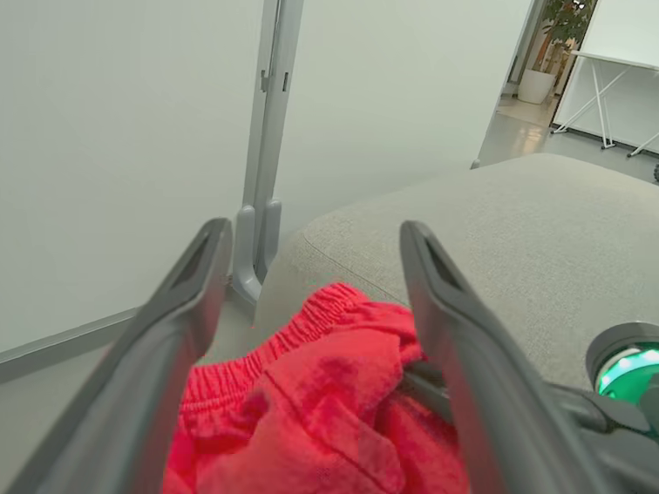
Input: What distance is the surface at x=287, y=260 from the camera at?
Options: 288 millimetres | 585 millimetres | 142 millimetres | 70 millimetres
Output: 585 millimetres
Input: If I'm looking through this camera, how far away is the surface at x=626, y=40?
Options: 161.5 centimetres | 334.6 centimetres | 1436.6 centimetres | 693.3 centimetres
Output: 334.6 centimetres
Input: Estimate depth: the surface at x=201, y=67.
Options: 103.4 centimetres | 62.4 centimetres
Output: 62.4 centimetres
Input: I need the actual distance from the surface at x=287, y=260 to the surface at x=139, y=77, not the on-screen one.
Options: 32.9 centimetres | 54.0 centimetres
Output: 32.9 centimetres
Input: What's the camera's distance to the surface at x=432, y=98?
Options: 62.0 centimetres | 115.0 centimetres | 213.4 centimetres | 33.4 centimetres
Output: 115.0 centimetres
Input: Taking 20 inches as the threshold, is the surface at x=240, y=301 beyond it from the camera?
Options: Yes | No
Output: Yes
